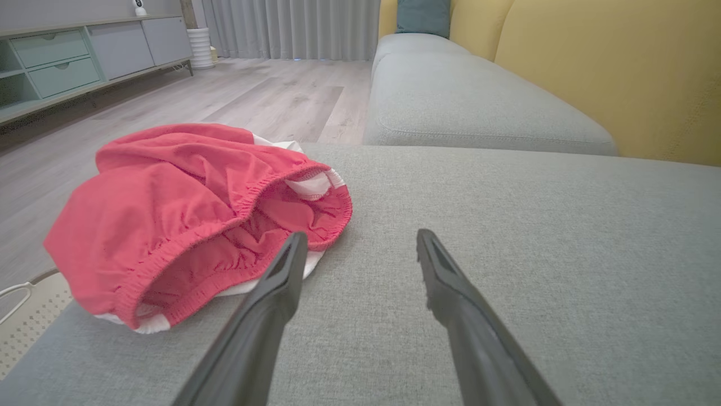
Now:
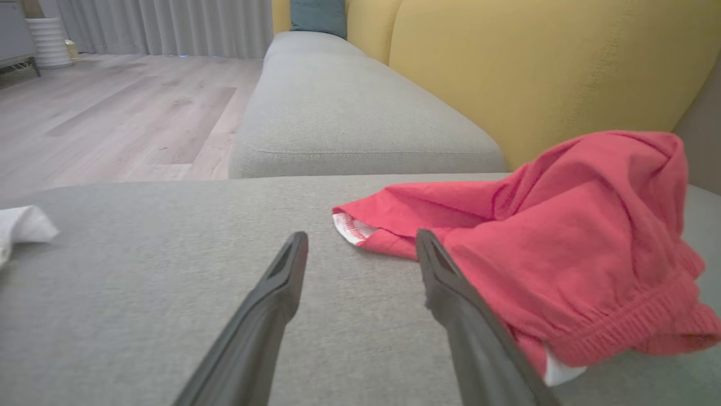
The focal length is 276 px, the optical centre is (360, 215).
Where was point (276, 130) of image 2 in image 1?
[407, 115]
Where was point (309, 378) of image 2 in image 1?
[479, 235]
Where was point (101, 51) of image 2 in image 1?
[233, 55]
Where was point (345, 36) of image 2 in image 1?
[447, 36]
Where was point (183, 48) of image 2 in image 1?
[297, 52]
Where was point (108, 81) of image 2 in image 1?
[242, 80]
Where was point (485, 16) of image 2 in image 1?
[608, 13]
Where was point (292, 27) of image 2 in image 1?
[397, 30]
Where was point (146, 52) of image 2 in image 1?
[268, 56]
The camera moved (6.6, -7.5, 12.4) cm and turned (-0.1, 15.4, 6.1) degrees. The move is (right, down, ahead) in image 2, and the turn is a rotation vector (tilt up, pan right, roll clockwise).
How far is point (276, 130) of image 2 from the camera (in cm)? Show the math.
In image 1: (407, 115)
Lens distortion: small
Corrected for the turn = (407, 115) rotated by (0.1, -15.4, -6.1) degrees = (322, 114)
Disparity in x = 322 - 276 = 46 px
Pixels from centre = 322 - 360 = -38 px
Depth = (focal length · move right - pixels from centre · move ahead) / disparity = (276 · 6.6 - (-38) · 12.4) / 46 = (1821.6 - (-471.2)) / 46 = 2292.8 / 46 = 49.8 cm
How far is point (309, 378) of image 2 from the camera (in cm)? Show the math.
In image 1: (479, 235)
Lens distortion: small
Corrected for the turn = (479, 235) rotated by (0.1, -15.4, -6.1) degrees = (400, 225)
Disparity in y = 225 - 378 = -153 px
Pixels from centre = 225 - 215 = 10 px
Depth = (focal length · move down - pixels from centre · move ahead) / disparity = (276 · (-7.5) - 10 · 12.4) / (-153) = (-2070 - 124) / (-153) = -2194 / (-153) = 14.3 cm
